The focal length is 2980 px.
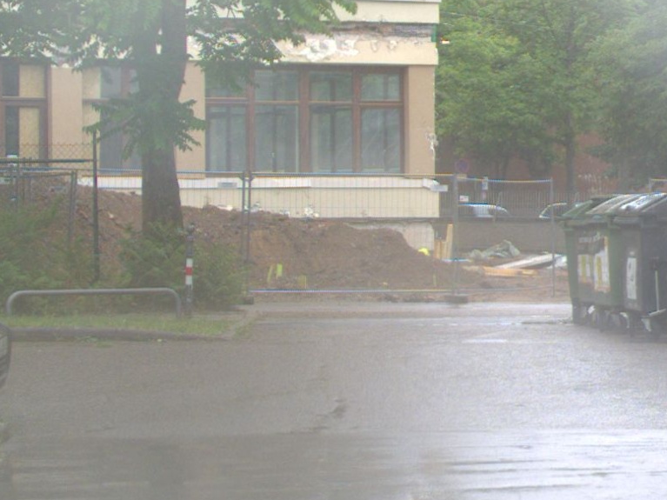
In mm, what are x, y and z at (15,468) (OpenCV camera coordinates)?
(-1811, 1238, 17126)

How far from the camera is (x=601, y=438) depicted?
707 inches

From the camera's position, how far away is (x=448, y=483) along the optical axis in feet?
53.4

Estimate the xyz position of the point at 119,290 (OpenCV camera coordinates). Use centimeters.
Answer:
(-260, 49, 3658)

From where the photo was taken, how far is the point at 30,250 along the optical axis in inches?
1420

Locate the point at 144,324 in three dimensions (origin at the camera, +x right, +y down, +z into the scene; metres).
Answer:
(-1.86, 0.74, 29.68)

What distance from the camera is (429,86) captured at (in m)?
68.8

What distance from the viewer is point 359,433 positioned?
759 inches

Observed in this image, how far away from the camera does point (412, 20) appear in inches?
2694

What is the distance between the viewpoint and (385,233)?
56.8 m

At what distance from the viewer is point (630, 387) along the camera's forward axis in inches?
893

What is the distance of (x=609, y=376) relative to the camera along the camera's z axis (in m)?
23.7

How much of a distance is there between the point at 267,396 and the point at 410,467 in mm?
5212
